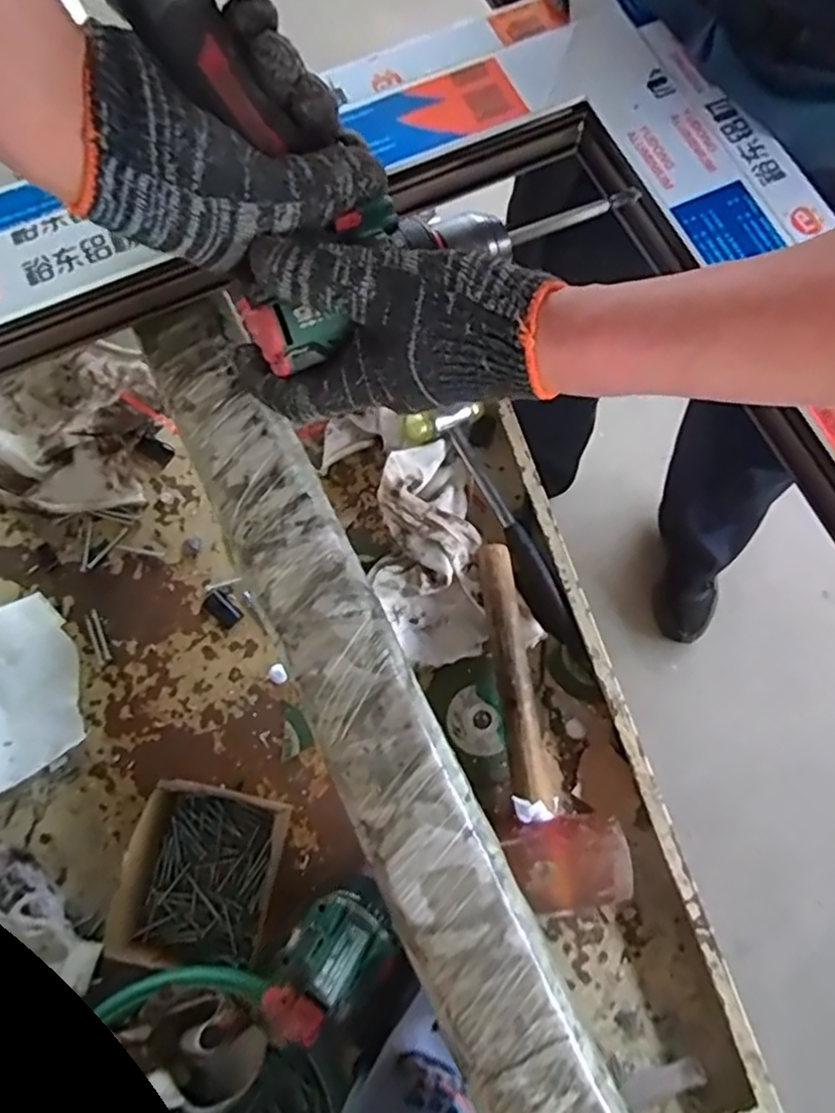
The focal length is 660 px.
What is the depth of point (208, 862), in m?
0.489
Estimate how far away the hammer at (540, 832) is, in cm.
52.8
